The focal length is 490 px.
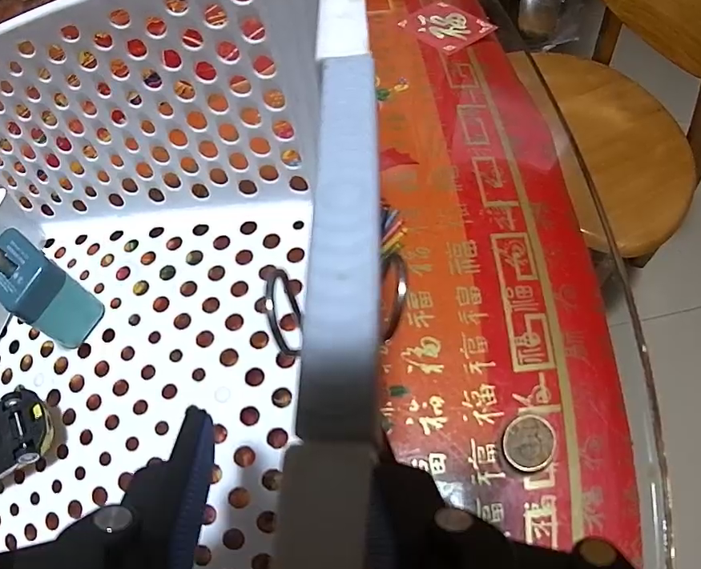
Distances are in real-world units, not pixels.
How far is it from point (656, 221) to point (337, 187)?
0.727 metres

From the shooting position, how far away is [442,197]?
0.759ft

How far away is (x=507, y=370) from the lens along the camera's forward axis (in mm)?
189

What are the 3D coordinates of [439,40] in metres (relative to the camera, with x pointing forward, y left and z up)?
(0.294, -0.063, 0.159)

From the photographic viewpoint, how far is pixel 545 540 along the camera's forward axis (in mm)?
157

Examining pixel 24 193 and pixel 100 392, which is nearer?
pixel 100 392

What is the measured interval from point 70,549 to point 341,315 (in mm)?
55

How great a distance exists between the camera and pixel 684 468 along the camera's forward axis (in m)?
0.796

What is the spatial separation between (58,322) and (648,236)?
2.338ft

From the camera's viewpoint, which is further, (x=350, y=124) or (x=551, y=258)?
(x=551, y=258)

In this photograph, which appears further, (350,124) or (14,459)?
(14,459)

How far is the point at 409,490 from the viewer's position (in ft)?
0.278

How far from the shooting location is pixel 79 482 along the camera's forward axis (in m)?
0.169

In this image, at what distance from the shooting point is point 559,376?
186 mm

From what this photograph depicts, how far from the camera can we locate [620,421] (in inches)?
6.87

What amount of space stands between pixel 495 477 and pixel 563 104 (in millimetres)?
750

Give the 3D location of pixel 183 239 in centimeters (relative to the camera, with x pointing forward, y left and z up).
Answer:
(21.9, 7.7, 2.1)
